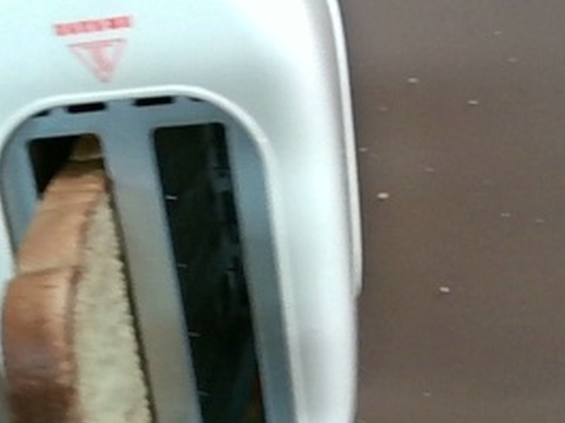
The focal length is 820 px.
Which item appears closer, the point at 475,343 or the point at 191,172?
the point at 191,172

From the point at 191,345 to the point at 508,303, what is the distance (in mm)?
219

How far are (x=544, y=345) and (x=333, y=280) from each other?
0.224m

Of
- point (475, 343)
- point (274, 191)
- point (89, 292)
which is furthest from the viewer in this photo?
point (475, 343)

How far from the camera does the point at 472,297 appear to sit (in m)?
0.449

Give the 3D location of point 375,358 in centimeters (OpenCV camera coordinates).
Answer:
(5.3, 8.4, 46.6)

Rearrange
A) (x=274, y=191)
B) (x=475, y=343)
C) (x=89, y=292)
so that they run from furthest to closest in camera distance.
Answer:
(x=475, y=343)
(x=274, y=191)
(x=89, y=292)

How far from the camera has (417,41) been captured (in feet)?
1.330

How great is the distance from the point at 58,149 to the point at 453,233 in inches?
9.06

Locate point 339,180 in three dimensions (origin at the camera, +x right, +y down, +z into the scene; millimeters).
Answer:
(20, -10, 280)

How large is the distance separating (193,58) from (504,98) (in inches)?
8.38

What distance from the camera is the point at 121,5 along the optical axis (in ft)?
0.811

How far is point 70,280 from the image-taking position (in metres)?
0.225

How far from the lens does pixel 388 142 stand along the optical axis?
0.424m

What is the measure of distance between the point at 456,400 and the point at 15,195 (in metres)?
0.296

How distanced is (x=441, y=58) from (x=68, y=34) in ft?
0.701

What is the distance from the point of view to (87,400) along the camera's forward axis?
22.7 cm

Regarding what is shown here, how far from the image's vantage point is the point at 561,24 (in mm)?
398

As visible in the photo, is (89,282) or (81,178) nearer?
(89,282)

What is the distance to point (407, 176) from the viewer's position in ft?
1.408

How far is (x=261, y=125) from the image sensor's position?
0.257 metres

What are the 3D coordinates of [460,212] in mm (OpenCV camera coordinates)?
(94, 1, 433)
